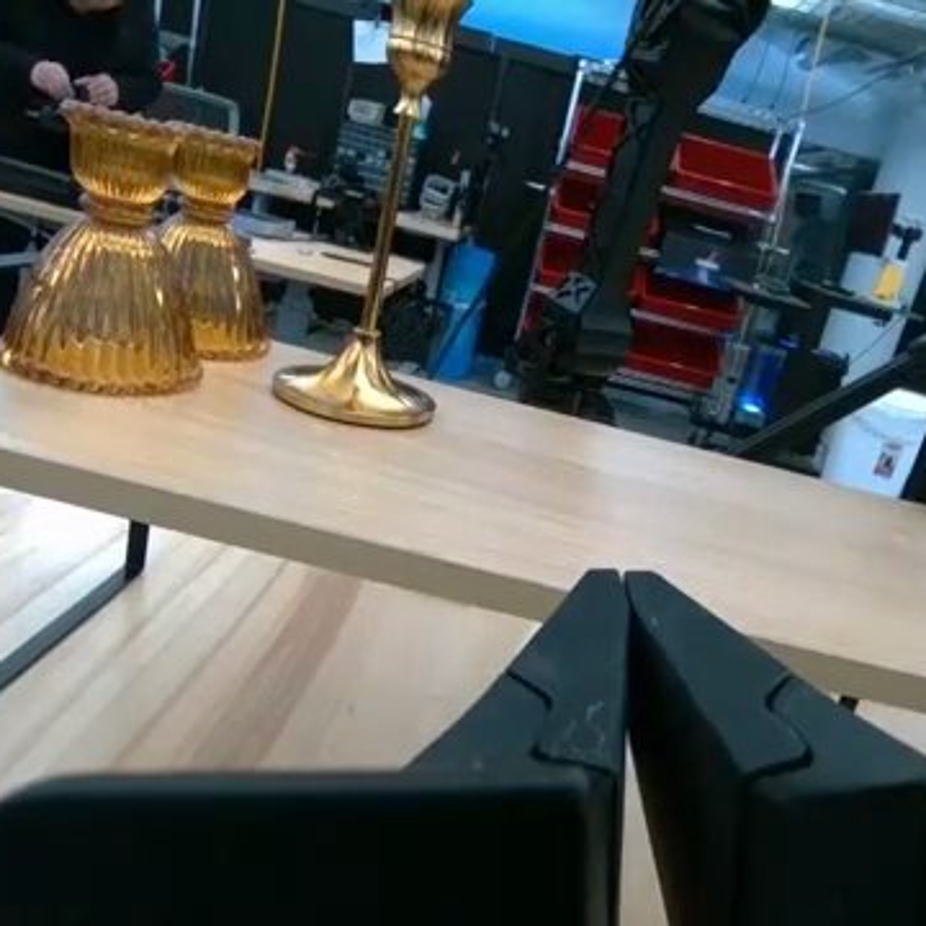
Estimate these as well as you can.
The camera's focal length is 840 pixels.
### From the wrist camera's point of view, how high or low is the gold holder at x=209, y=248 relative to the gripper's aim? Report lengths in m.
up: 0.024 meters

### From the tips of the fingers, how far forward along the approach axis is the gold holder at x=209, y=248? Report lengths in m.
approx. 0.269 meters

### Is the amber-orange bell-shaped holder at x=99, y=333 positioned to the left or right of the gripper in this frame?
left

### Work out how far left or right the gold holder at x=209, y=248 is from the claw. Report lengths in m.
left: 0.156 meters

